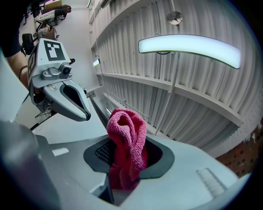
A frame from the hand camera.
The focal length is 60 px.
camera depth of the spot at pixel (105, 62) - 2.29 meters
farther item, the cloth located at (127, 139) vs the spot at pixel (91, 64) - the spot at pixel (91, 64)
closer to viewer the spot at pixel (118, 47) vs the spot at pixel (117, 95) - the spot at pixel (118, 47)
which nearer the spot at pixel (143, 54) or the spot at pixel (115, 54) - the spot at pixel (143, 54)
